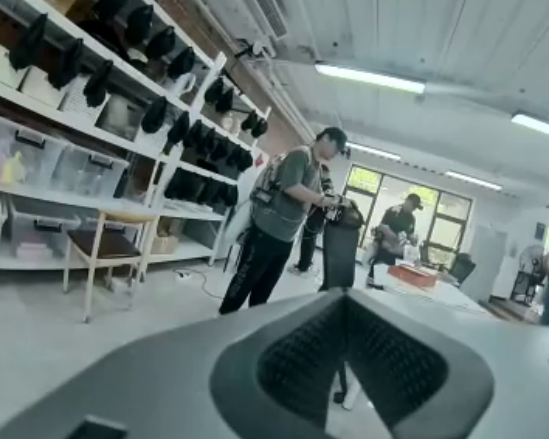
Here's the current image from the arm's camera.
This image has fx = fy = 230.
farther item, pixel (422, 188) vs pixel (343, 33)	pixel (422, 188)
farther item, pixel (227, 90) vs pixel (473, 247)	pixel (473, 247)
farther item, pixel (169, 89) vs pixel (199, 208)	pixel (199, 208)
